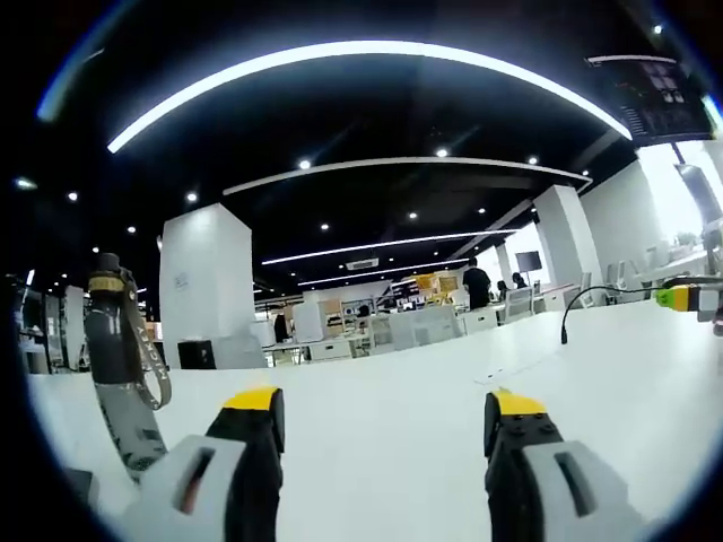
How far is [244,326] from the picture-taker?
103.79 inches

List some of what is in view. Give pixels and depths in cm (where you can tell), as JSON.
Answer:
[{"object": "table", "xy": [384, 452], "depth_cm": 22.4}, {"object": "dark grey bottle", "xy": [107, 328]}]

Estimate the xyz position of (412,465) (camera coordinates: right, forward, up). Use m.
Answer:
(0.034, 0.187, -0.193)

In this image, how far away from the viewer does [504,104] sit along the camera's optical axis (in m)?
1.93

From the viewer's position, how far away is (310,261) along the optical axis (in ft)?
17.02

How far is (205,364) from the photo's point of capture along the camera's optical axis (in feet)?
5.74

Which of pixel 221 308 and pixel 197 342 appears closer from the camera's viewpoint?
pixel 197 342

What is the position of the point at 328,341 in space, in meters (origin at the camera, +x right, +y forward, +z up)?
(-0.497, 2.196, -0.610)

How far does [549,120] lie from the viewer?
203.2 centimetres

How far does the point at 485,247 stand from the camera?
541.9 centimetres

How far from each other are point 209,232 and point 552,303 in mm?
4242

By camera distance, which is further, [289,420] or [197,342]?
[197,342]

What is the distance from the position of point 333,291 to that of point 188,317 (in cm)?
356.5

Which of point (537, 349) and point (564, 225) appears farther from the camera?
point (564, 225)

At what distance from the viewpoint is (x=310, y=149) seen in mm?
2466

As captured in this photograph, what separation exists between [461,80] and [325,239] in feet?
13.12

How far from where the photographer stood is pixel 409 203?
411.8 cm

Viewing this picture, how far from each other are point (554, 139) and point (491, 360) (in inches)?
147.72
